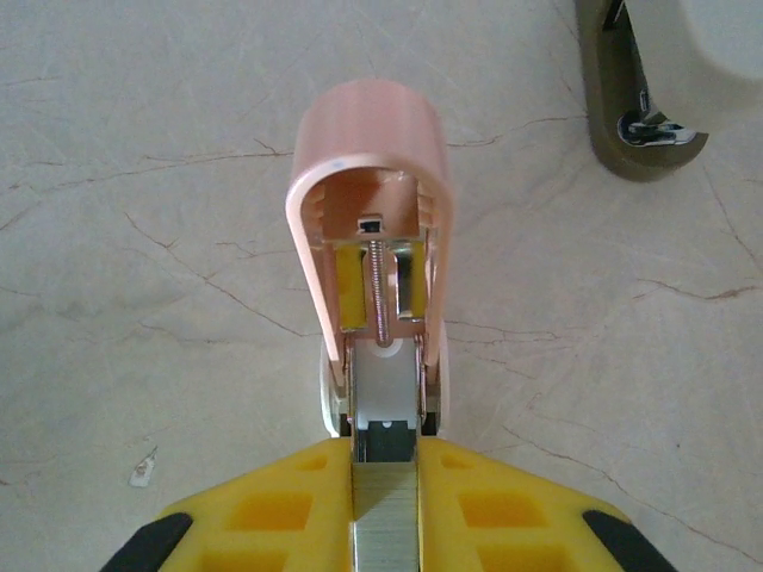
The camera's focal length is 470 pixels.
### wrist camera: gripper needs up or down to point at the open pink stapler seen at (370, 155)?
Up.

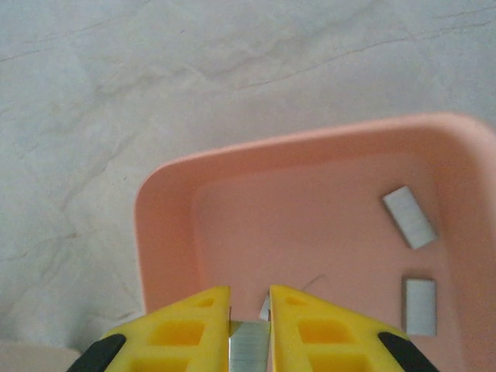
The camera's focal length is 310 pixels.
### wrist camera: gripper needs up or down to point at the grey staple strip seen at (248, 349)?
Down.

